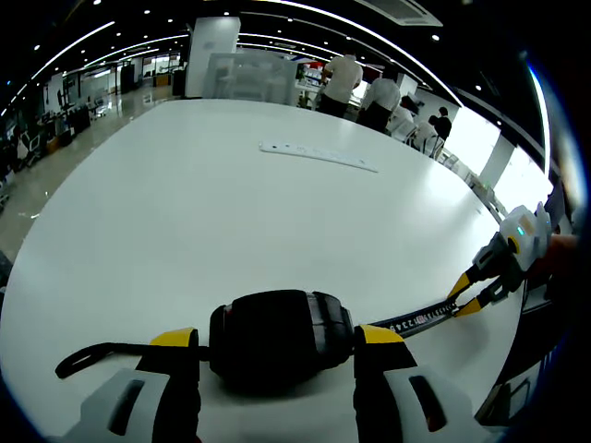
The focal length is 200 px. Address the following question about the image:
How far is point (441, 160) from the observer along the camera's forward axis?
10.075 ft

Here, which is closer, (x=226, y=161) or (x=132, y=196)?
(x=132, y=196)

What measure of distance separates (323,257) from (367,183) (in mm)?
247

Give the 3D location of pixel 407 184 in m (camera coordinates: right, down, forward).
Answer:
(0.346, -0.139, 0.454)

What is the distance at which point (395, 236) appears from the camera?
10.81 inches

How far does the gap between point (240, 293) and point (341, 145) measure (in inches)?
19.90

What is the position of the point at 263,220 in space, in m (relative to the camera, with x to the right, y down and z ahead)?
(-0.024, -0.016, 0.235)

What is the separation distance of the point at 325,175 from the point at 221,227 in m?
0.224

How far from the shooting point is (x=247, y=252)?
0.199 metres

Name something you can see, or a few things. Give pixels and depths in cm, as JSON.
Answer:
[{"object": "black tape measure case", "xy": [278, 337], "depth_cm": 7.0}]

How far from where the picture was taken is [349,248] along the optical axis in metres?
0.234

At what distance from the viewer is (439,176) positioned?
700mm

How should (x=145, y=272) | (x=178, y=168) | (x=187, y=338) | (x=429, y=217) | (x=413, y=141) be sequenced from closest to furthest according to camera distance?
(x=187, y=338)
(x=145, y=272)
(x=178, y=168)
(x=429, y=217)
(x=413, y=141)

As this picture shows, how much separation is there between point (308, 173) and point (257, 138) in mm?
163

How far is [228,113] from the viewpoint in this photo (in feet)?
1.711

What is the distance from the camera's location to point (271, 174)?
30.8 cm

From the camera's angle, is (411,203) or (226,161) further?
(411,203)

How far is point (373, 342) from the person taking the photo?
0.253ft
